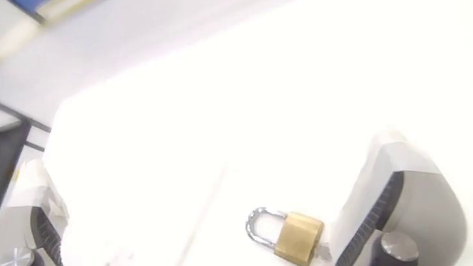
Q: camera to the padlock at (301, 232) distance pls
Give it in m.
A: 0.288 m
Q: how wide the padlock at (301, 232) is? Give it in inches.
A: 1.7 in
